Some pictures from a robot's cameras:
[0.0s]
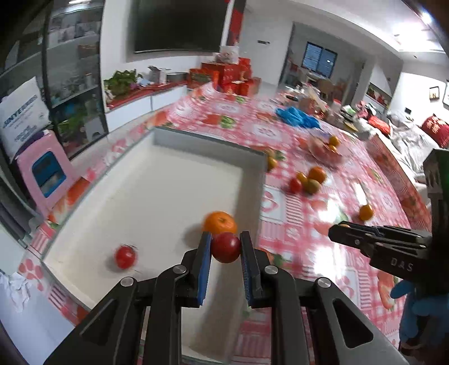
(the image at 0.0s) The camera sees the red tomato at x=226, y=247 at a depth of 4.3 inches.
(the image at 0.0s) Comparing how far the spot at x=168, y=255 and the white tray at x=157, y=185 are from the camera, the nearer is the spot at x=168, y=255.
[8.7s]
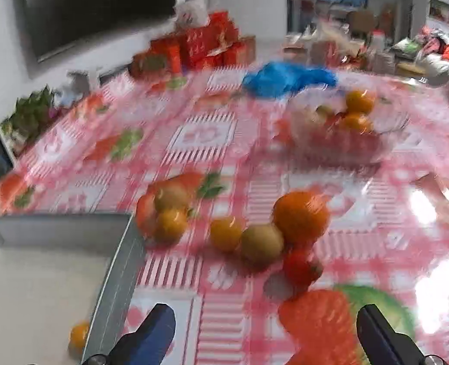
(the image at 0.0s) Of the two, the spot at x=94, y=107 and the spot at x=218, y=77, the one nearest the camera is the spot at x=94, y=107.
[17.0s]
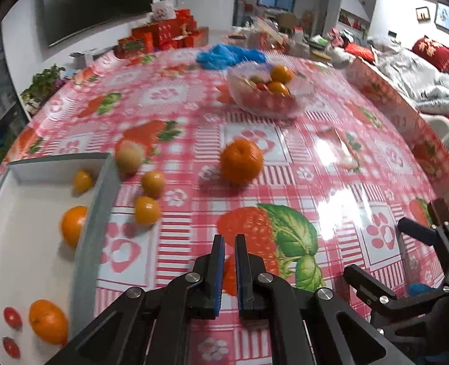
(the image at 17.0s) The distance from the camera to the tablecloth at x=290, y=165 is 7.7 inches.
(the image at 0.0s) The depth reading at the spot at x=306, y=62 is 170.6 inches.
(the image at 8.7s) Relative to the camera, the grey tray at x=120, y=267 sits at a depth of 5.9 inches.
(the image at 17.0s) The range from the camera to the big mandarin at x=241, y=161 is 6.2 inches.
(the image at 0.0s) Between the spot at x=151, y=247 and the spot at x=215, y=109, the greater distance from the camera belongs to the spot at x=215, y=109.
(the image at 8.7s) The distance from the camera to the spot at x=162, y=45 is 77.2 inches.
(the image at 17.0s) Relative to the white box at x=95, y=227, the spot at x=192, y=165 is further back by 2.6 inches.
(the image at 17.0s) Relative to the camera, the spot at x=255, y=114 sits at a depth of 9.5 inches.
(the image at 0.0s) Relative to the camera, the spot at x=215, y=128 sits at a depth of 15.7 inches.
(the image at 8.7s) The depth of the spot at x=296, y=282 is 5.9 inches.
